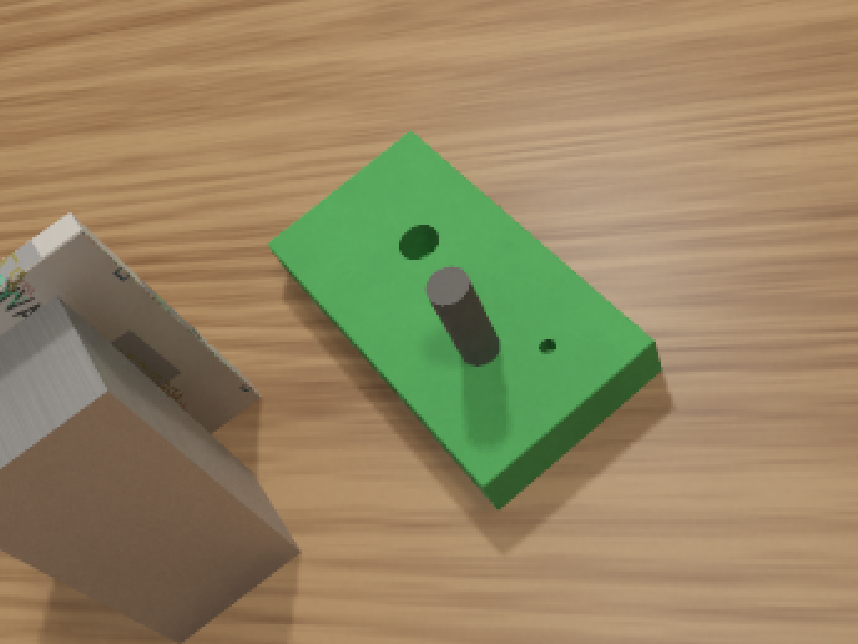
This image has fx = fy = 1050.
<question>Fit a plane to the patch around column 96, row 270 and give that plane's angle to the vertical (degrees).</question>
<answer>12</answer>
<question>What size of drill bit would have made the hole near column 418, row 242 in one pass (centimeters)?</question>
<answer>1.6</answer>
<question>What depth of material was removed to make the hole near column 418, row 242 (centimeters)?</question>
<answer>1.8</answer>
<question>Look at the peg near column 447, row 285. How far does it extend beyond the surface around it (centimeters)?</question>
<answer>4.0</answer>
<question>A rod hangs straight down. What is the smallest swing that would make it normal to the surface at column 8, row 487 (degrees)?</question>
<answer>90</answer>
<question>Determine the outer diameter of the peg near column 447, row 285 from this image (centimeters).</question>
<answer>1.5</answer>
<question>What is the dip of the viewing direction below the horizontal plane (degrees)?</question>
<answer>54</answer>
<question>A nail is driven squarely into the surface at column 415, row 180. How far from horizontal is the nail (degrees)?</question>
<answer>90</answer>
